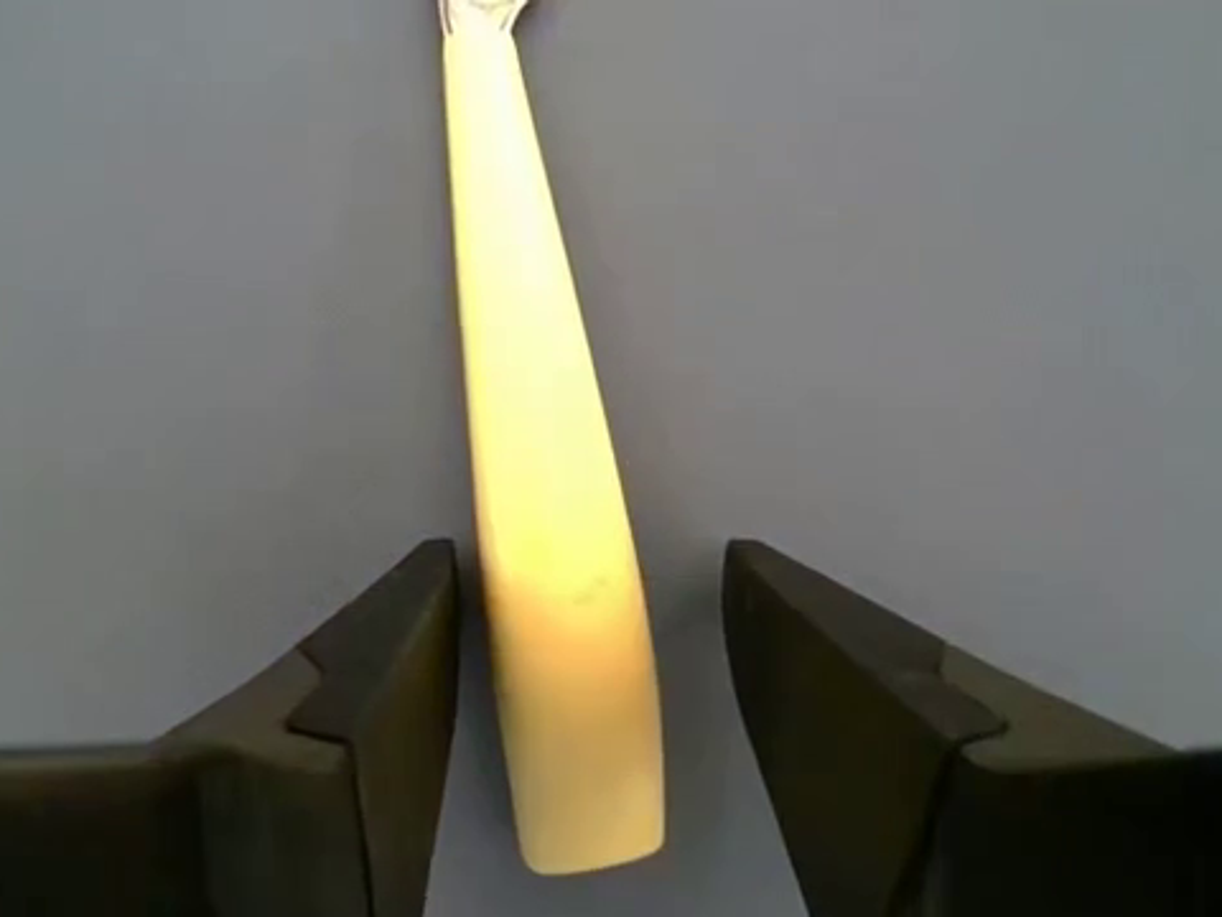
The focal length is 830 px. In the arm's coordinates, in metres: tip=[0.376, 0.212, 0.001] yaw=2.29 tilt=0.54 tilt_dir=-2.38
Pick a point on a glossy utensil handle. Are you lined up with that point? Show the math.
Glossy utensil handle: at (576, 683)
Spot straight below the gripper: (590, 597)
Gap right in the picture ≈ -0.003 m
Gap up in the picture ≈ -0.011 m
Picture right, in the arm's axes = (cos(yaw), sin(yaw)) = (cos(2.29), sin(2.29)) = (-0.659, 0.752)
Picture up, in the arm's axes = (-sin(yaw), cos(yaw)) = (-0.752, -0.659)
Move = gap right × picture right + gap up × picture up = -0.003 × (-0.659, 0.752) + (-0.011) × (-0.752, -0.659) = (0.010, 0.005) m
Target = tip + move = (0.376, 0.212) + (0.010, 0.005) = (0.386, 0.217) m
Length of the move = √(0.010² + 0.005²) = 0.011 m
Lined up (within 0.02 m)? 0.011 < 0.02, so yes
